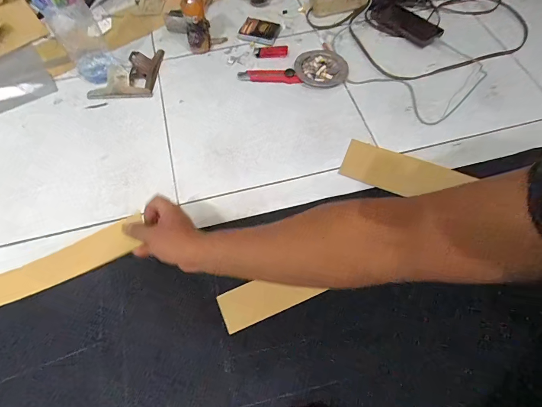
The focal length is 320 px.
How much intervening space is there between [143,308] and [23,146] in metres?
0.430

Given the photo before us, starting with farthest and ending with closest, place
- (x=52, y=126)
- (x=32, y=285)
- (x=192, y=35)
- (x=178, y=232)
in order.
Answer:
1. (x=192, y=35)
2. (x=52, y=126)
3. (x=32, y=285)
4. (x=178, y=232)

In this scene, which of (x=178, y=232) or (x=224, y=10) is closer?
(x=178, y=232)

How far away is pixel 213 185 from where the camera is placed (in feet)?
1.939

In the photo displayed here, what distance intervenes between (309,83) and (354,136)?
0.498 ft

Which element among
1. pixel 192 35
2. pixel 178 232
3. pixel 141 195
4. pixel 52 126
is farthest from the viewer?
pixel 192 35

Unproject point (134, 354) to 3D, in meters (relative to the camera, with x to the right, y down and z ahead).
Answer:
(-0.204, 0.225, 0.462)

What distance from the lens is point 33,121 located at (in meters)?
0.647

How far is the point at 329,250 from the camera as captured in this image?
13.29 inches

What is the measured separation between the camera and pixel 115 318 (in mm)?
470

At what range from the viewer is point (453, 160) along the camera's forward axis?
0.615 metres

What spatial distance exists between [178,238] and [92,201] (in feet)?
0.927

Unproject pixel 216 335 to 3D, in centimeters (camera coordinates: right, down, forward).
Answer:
(-8.1, 19.5, 46.5)

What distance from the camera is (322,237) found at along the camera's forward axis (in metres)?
0.342

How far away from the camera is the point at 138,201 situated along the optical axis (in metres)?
0.575

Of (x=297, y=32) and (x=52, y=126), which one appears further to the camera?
(x=297, y=32)

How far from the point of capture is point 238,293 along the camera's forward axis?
498 mm

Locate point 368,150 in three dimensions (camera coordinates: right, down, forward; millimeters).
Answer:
(182, -100, 609)

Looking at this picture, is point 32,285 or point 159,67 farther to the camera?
point 159,67

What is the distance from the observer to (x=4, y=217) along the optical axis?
54.8 cm

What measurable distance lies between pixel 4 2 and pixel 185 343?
95.9 cm

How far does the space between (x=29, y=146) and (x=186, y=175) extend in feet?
1.090

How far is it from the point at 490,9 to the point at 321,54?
45.2 cm
